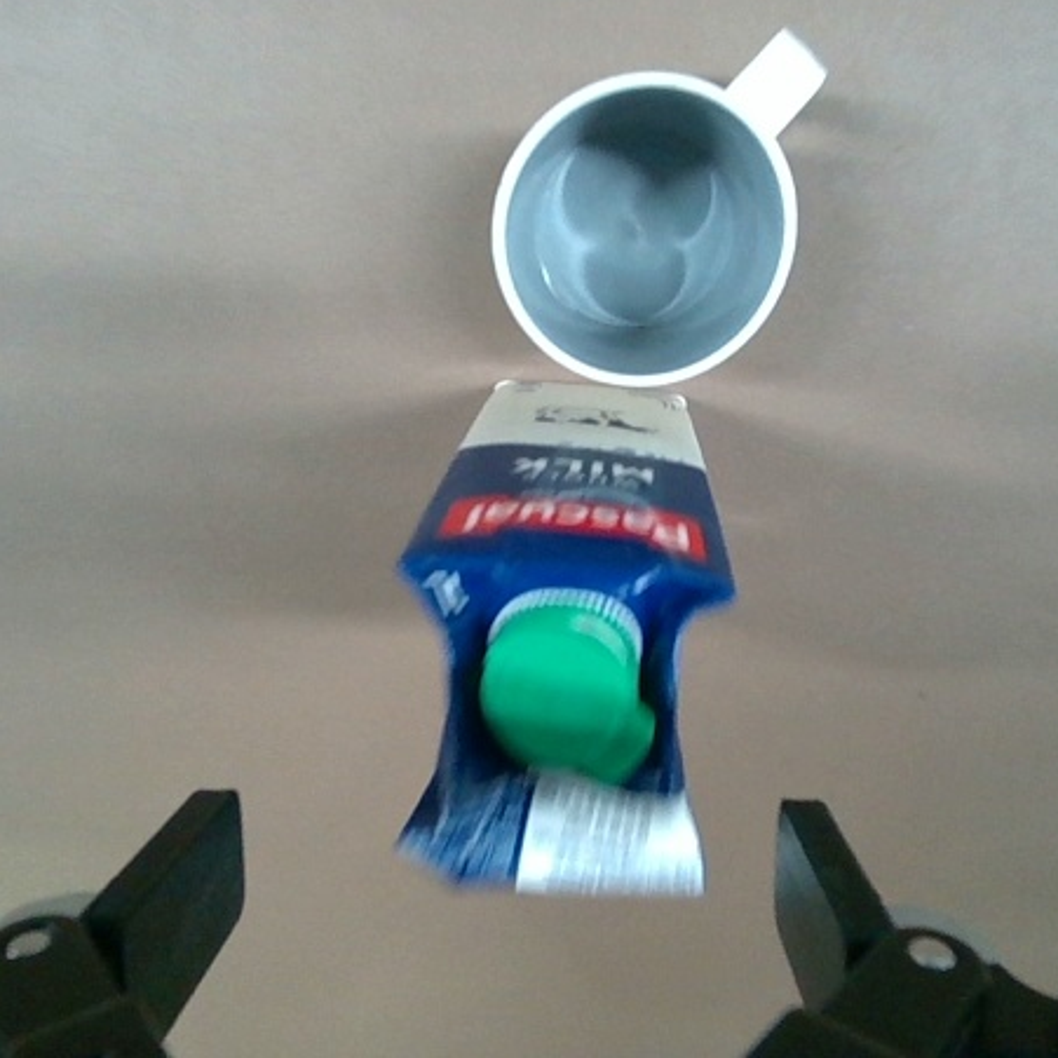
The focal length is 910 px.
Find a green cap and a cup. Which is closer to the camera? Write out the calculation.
Green cap: at (557, 695), depth ≈ 18.1 cm
Cup: at (646, 195), depth ≈ 32.9 cm
Compare the depths: 18.1 < 32.9
Closer to the camera: green cap
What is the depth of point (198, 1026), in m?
0.47
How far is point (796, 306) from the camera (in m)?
0.34
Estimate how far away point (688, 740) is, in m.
0.40
